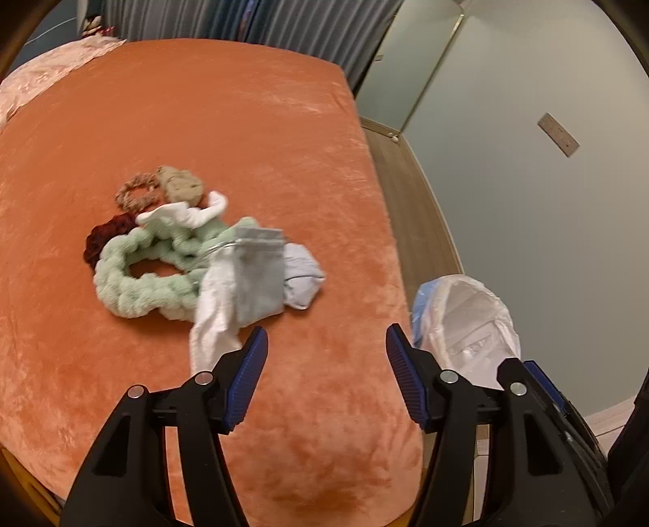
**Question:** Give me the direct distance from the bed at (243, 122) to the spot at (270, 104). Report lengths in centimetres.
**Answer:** 13.8 centimetres.

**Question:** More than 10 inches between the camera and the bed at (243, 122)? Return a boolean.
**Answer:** True

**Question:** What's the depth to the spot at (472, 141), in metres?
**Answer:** 1.135 metres.

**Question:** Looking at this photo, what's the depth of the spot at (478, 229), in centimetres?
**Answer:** 110.4 centimetres.

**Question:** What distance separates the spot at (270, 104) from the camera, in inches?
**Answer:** 21.6 inches.

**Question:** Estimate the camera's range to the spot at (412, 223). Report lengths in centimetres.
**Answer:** 131.7 centimetres.

